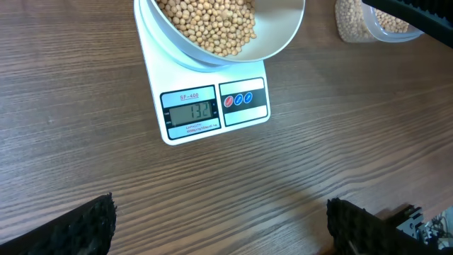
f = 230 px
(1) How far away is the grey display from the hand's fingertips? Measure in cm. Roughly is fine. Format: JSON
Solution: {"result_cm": 19}
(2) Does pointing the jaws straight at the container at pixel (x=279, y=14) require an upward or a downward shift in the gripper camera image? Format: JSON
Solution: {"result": "up"}
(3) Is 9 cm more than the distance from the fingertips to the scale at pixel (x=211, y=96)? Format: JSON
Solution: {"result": false}
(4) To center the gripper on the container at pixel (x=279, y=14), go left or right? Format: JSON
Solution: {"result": "right"}
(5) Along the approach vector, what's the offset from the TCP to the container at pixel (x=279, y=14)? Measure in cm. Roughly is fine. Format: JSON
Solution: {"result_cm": 22}
